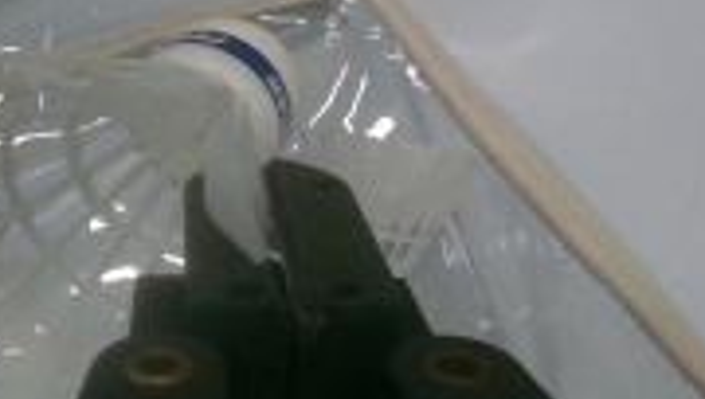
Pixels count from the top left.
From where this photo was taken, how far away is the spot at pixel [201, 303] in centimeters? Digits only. 8.3
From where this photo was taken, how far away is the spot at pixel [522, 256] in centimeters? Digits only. 34.3
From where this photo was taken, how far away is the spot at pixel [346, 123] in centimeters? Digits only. 34.1
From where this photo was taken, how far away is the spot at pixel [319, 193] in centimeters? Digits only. 11.8
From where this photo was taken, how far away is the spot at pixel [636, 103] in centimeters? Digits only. 36.6
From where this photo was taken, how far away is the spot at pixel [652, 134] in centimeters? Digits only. 36.4
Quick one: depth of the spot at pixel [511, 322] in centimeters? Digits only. 33.8
